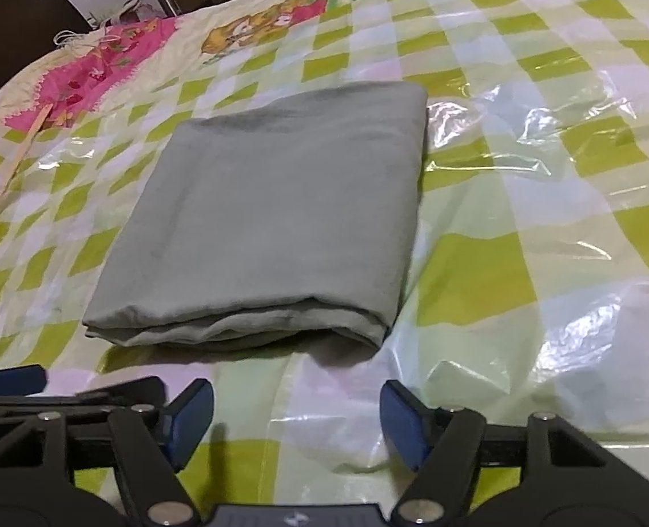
Question: How far do you reckon the surface at (214, 124) is from the surface at (482, 32) in centimeters? Number only.
Answer: 29.8

Question: By how much does the camera's distance to the surface at (9, 131) exceed its distance to the surface at (214, 124) in centimeters? Number only.
Answer: 41.9

Question: Distance between the surface at (538, 236) and the surface at (237, 232) please
Measure in centimeters. Number only.
Answer: 17.2

Question: does the camera sit more than 40 cm from the surface at (237, 232)
Return a boolean.
Answer: false

Question: Not the pixel distance, the real one: how far is the surface at (429, 364) from the surface at (476, 388) in centimeters? Number only.
Answer: 2.3

Question: Taking 8 cm as the threshold, is the surface at (476, 388) beyond it from the camera? Return a boolean.
Answer: true

Question: how far away is the surface at (538, 236) from the camera in this shot
Measure in centimeters. Number only.
Answer: 19.7

Question: What distance is the surface at (429, 364) from the camera at in centimeters? Number only.
Answer: 16.8

